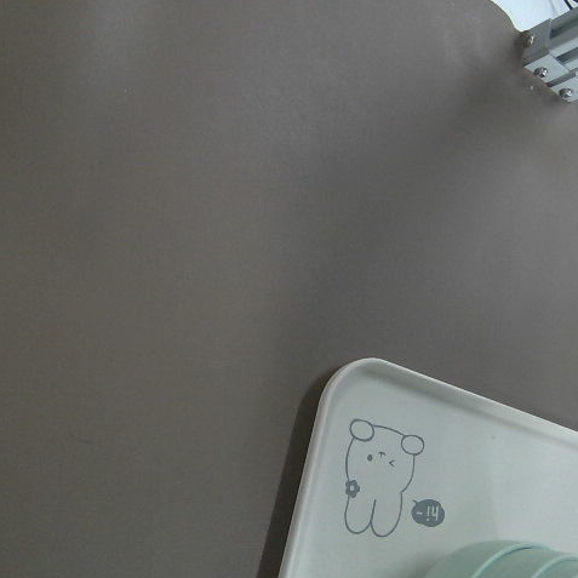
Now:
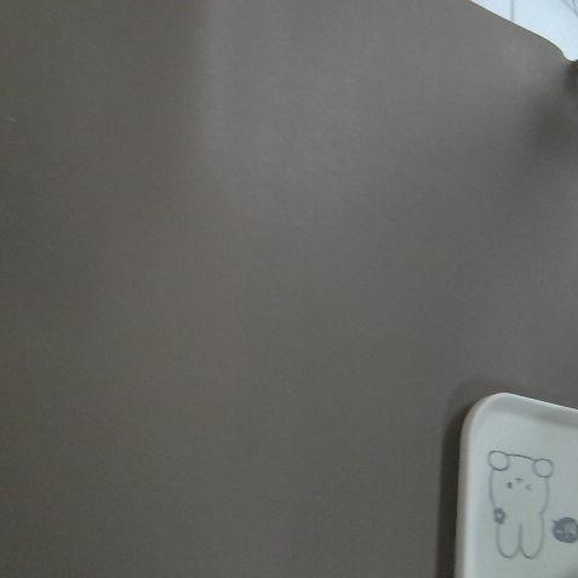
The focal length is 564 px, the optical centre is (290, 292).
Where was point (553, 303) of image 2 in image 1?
[454, 278]
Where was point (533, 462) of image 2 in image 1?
[402, 437]
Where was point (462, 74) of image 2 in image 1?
[391, 19]
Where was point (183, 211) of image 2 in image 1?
[25, 105]
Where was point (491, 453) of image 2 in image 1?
[353, 422]
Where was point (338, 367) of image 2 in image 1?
[189, 305]
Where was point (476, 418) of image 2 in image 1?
[341, 383]
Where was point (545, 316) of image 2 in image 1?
[443, 290]
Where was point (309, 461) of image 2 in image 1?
[137, 399]
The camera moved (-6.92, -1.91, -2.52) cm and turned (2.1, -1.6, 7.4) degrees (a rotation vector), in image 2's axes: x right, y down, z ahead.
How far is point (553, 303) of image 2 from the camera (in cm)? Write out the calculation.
Same point in image 1: (454, 278)
Lens distortion: small
With the camera's turn undone = (454, 278) rotated by (-2.1, 1.6, -7.4) degrees = (469, 276)
Disparity in x = 469 - 553 = -84 px
Pixels from centre = 469 - 290 = 179 px
Depth = (focal length * move right - pixels from centre * move ahead) / disparity = (564 * (-6.92) - 179 * (-2.52)) / (-84) = (-3902.88 - (-451.08)) / (-84) = -3451.8 / (-84) = 41.1 cm
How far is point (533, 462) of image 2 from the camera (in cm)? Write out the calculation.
Same point in image 1: (402, 437)
Lens distortion: small
With the camera's turn undone = (402, 437) rotated by (-2.1, 1.6, -7.4) degrees = (439, 443)
Disparity in x = 439 - 533 = -94 px
Pixels from centre = 439 - 290 = 149 px
Depth = (focal length * move right - pixels from centre * move ahead) / disparity = (564 * (-6.92) - 149 * (-2.52)) / (-94) = (-3902.88 - (-375.48)) / (-94) = -3527.4 / (-94) = 37.5 cm
